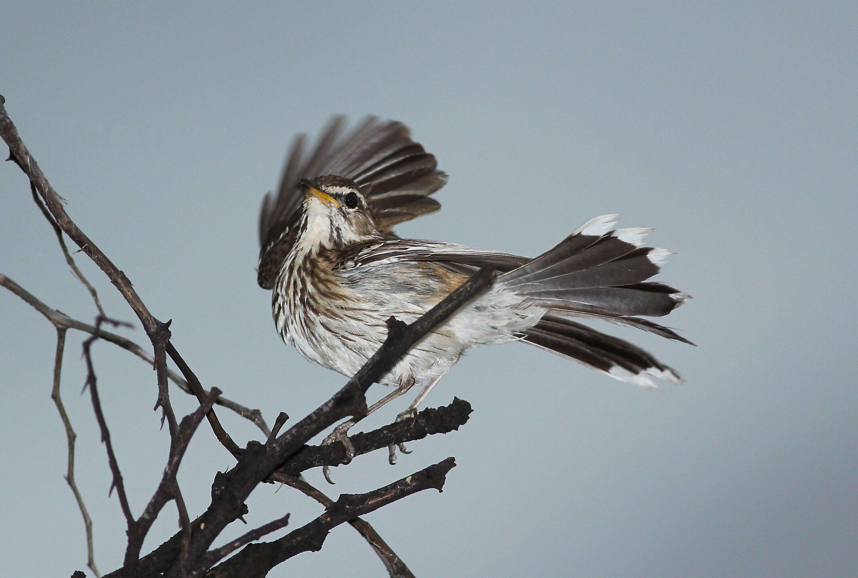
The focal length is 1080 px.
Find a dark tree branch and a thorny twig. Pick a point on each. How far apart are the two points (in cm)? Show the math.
Dark tree branch: at (304, 430), depth ≈ 29.1 cm
Thorny twig: at (329, 521), depth ≈ 30.9 cm
Offset in the image plane ≈ 2.9 cm
Depth offset = 30.9 - 29.1 = 1.8 cm
Straight-line distance = sqrt(offset in the image plane^2 + depth offset^2) = sqrt(2.9^2 + 1.8^2) = 3.4 cm
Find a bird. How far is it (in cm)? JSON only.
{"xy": [412, 277], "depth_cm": 40.0}
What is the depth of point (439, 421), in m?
0.316
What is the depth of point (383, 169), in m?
0.512
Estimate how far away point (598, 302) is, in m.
0.359
